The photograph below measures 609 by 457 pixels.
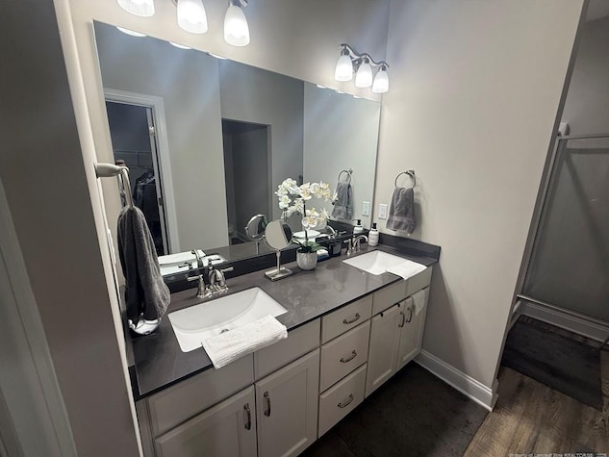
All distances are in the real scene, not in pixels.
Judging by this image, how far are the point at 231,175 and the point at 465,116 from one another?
4.66ft

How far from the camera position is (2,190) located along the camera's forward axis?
0.33 m

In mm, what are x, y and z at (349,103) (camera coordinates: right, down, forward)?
(328, -908, 1845)

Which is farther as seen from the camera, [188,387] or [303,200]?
[303,200]

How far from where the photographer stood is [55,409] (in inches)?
16.4

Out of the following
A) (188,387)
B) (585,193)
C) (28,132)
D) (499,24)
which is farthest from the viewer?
(585,193)

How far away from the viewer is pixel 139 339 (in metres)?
0.94

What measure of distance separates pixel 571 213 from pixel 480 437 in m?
2.14

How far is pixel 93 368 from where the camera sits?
46cm

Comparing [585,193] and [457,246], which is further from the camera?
[585,193]

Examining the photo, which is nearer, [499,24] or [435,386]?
[499,24]

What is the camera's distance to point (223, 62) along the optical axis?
4.10 feet

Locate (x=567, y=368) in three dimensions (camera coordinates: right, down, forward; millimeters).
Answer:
(2023, 1082, 1950)

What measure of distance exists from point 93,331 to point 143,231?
40 cm

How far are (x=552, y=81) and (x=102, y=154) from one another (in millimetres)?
2039

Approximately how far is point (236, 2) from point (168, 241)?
1.12 m

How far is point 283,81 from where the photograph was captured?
147cm

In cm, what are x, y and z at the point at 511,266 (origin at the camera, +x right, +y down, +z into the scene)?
(119, 22, 146)

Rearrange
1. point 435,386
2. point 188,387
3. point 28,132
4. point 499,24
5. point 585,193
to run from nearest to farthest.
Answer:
point 28,132 < point 188,387 < point 499,24 < point 435,386 < point 585,193

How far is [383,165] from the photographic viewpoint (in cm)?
199

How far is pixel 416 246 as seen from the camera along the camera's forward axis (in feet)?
6.16

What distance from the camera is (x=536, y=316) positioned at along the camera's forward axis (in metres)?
2.59

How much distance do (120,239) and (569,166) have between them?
3.40 metres
